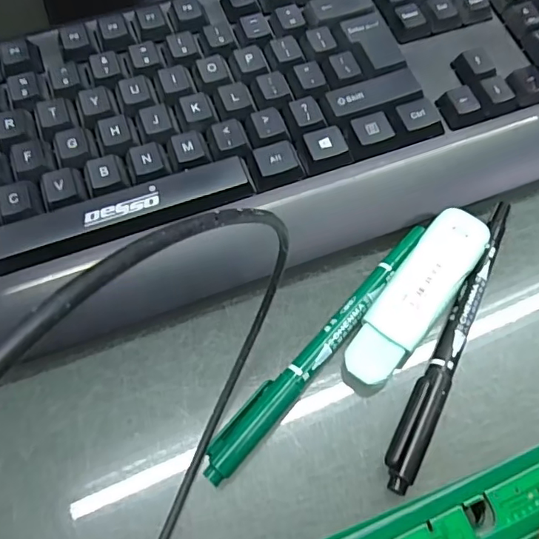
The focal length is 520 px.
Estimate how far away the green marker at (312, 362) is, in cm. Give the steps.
Opposite edges: (423, 233), (204, 476)
Physical size across the view ≈ 13.6 cm
Size in pixels = sqrt((423 - 204)^2 + (476 - 233)^2) = 327 px
Distance = focal length * physical size / size in pixels = 520 * 13.6 / 327 = 21.6 cm
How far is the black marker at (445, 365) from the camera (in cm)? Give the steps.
Opposite edges: (506, 202), (391, 490)
Physical size across the view ≈ 13.1 cm
Size in pixels = sqrt((506 - 391)^2 + (490 - 202)^2) = 310 px
Distance = focal length * physical size / size in pixels = 520 * 13.1 / 310 = 22.0 cm
